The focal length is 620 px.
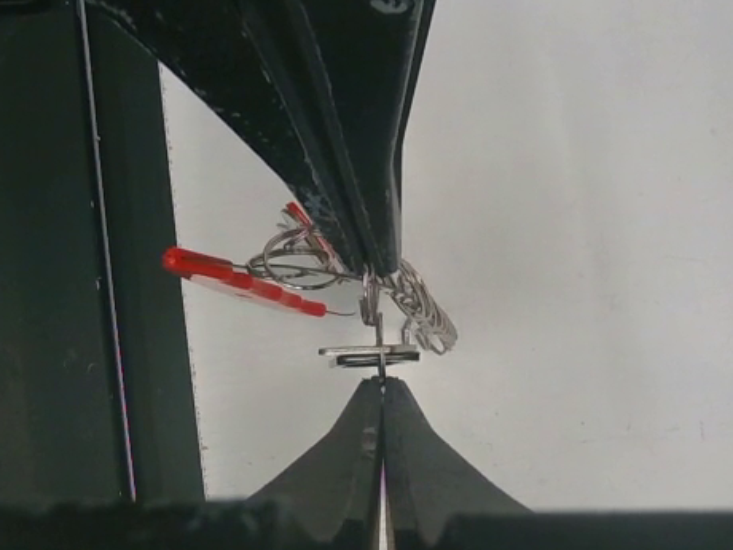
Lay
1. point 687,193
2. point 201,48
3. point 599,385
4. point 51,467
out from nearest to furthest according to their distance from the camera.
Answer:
1. point 201,48
2. point 51,467
3. point 599,385
4. point 687,193

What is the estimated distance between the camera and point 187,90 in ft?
1.080

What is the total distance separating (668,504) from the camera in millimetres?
321

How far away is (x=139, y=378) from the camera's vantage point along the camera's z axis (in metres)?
0.306

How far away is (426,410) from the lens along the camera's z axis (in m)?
0.316

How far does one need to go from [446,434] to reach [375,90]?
0.806 feet

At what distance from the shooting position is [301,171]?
0.381ft

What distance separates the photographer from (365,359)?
0.515ft

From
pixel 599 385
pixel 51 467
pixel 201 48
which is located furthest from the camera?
pixel 599 385

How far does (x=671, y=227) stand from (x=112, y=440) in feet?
1.040

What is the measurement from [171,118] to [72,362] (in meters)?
0.131

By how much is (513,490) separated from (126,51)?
0.302 metres

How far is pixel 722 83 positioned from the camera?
0.362m

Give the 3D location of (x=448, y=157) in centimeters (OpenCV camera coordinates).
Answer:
(4.4, -6.3, 33.8)

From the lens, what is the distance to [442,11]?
1.149 ft

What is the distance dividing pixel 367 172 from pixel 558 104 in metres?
0.266

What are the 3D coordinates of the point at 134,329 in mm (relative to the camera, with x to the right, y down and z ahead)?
(-114, 27, 309)

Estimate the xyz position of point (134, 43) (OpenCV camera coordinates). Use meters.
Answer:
(-0.119, -0.118, 0.332)

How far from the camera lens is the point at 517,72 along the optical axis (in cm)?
35.0

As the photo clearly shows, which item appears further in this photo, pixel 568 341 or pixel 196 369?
pixel 568 341

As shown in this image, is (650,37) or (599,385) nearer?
(599,385)

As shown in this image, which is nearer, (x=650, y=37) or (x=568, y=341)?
(x=568, y=341)

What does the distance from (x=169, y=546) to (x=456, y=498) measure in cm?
5.4
